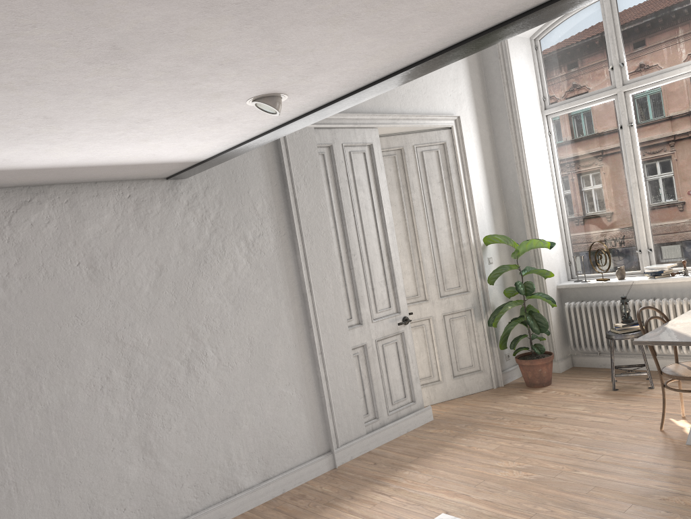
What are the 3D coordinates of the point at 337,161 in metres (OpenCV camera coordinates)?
(-0.07, -0.91, 5.26)

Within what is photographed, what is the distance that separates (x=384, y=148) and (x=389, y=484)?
10.7 feet

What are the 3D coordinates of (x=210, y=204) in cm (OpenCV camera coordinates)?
(-100, -44, 440)

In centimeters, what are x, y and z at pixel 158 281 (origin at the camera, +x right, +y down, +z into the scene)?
(-128, 11, 410)

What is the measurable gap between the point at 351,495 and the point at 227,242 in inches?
81.1

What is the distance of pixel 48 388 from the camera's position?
361 cm

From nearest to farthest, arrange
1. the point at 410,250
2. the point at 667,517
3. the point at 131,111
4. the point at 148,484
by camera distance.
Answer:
1. the point at 131,111
2. the point at 667,517
3. the point at 148,484
4. the point at 410,250

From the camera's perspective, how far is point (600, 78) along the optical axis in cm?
628

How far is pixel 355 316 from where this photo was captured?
528 cm

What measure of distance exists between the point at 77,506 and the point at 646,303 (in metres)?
5.25

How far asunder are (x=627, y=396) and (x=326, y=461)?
2.81 m

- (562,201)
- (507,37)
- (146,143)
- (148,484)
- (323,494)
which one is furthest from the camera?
(562,201)

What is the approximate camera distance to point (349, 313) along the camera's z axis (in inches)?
206

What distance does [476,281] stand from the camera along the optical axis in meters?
6.37

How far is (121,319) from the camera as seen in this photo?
154 inches

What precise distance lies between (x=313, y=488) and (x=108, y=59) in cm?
364

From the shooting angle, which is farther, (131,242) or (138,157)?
(131,242)

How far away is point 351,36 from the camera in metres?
1.96

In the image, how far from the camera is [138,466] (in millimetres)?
3912

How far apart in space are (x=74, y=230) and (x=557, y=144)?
5198 millimetres

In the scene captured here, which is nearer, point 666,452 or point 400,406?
point 666,452

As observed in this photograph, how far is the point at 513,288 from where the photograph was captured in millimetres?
6381

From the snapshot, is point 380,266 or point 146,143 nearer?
point 146,143
